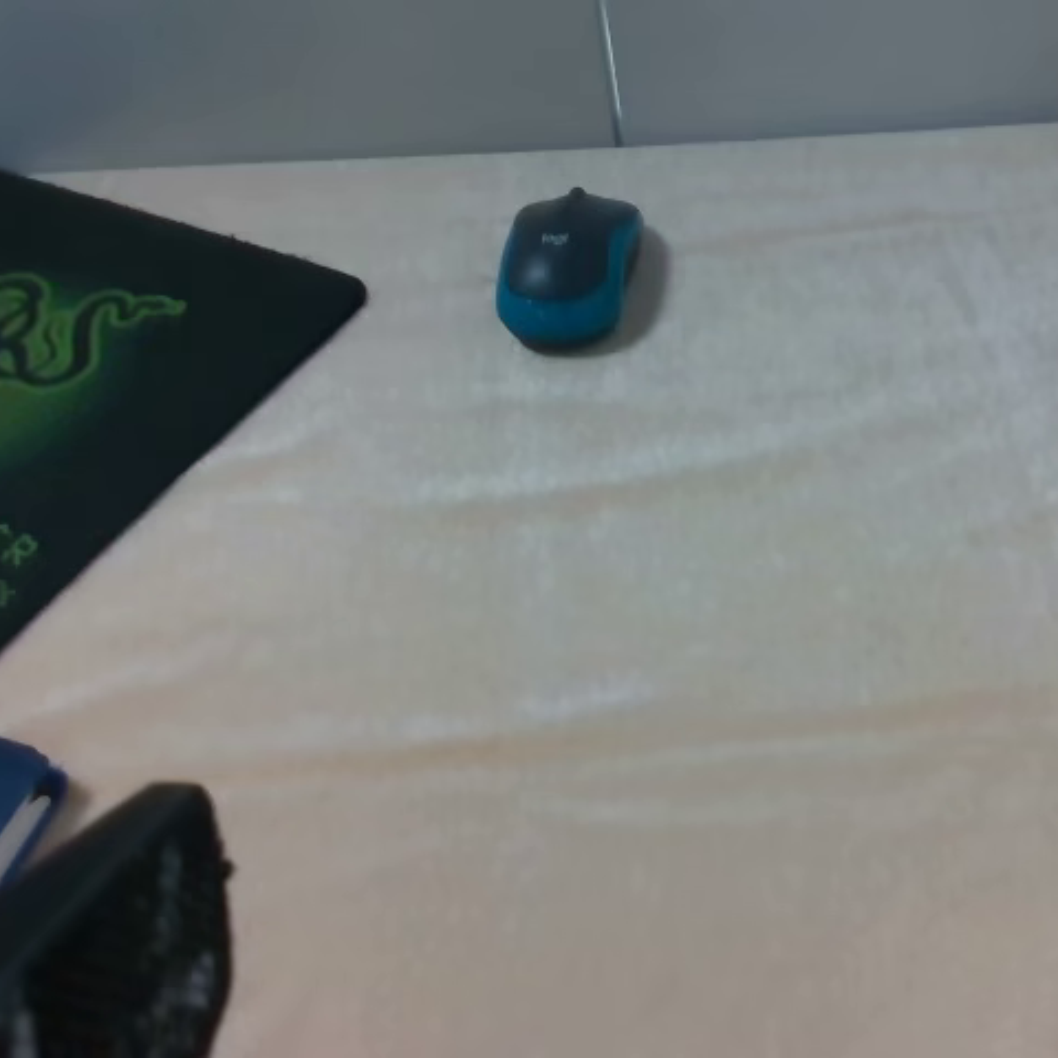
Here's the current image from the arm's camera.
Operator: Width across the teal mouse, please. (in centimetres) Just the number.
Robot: 5.3
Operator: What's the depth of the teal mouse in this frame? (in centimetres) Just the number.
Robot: 54.7
